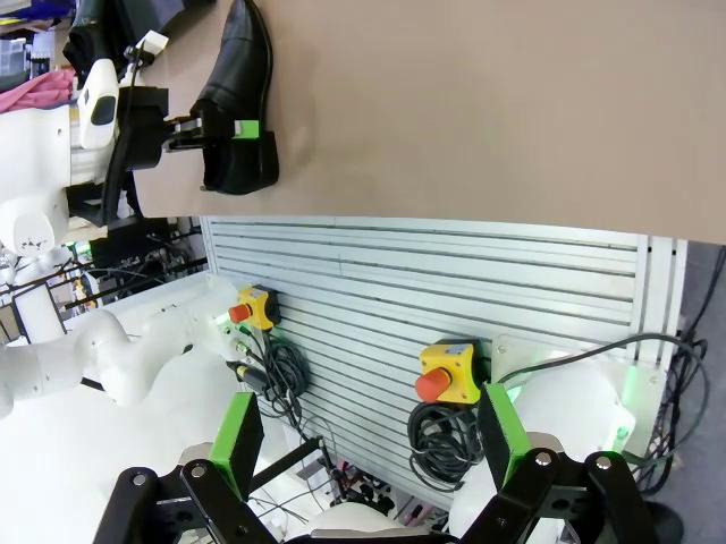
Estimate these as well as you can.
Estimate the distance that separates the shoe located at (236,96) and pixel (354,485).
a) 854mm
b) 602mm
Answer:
a
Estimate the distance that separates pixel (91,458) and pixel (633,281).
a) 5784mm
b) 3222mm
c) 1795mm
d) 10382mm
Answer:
c
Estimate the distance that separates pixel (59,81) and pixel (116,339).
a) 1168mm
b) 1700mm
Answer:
b
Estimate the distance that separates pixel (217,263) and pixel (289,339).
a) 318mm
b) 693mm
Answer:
a
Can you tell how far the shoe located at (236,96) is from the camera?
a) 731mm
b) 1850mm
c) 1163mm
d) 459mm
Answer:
d
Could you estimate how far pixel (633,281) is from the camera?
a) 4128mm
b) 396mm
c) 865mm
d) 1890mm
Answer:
b
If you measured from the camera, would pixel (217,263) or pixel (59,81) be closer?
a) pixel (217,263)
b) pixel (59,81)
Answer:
a
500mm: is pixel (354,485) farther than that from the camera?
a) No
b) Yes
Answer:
b
